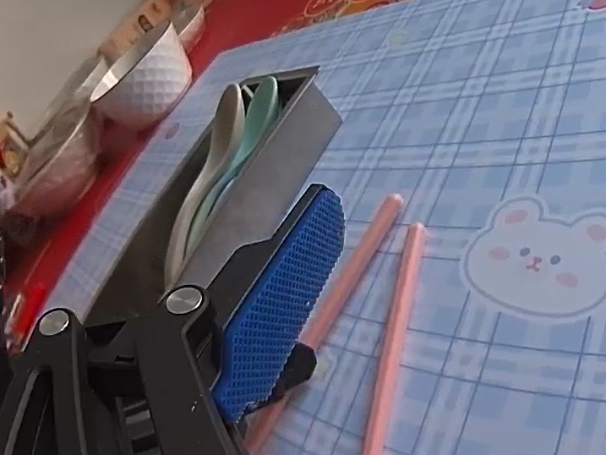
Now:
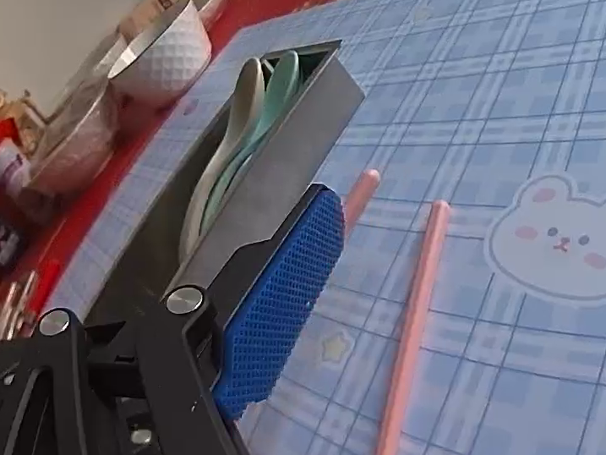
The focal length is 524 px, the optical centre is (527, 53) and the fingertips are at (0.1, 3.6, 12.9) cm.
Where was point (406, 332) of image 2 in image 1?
[387, 350]
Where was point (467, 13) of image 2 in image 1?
[441, 38]
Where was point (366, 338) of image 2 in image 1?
[348, 357]
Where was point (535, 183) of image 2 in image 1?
[507, 205]
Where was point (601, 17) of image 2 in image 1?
[571, 41]
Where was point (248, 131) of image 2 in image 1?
[230, 156]
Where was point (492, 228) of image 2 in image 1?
[467, 249]
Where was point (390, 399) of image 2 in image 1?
[372, 414]
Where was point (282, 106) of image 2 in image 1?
[262, 131]
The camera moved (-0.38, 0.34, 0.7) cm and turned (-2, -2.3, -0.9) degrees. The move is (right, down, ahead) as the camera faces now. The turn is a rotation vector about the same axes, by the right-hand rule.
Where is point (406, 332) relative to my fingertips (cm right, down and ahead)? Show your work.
In image 1: (387, 350)
Lens distortion: too large to triangulate
Depth ≈ 17.0 cm
Right of the camera ≈ -4.5 cm
Down from the camera ≈ 10.3 cm
From the fingertips = (right, down, depth) - fingertips = (-4.5, 10.3, 17.0) - (0.1, 3.6, 12.9) = (-4.6, 6.7, 4.1) cm
Between the fingers? no
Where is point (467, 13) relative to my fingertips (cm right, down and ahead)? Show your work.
In image 1: (441, 38)
Lens distortion: small
Corrected for the turn = (441, 38) rotated by (2, 2.3, 0.9) degrees = (463, 19)
Disparity in y = 19 - 13 = 6 px, too small to triangulate
Depth ≈ 35.2 cm
Right of the camera = (x - centre x) · depth / focal length = (467 - 527) · 35.2 / 524 = -4.0 cm
Down from the camera = (y - centre y) · depth / focal length = (13 - 53) · 35.2 / 524 = -2.7 cm
From the fingertips = (right, down, depth) - fingertips = (-4.0, -2.7, 35.2) - (0.1, 3.6, 12.9) = (-4.1, -6.3, 22.3) cm
Between the fingers? no
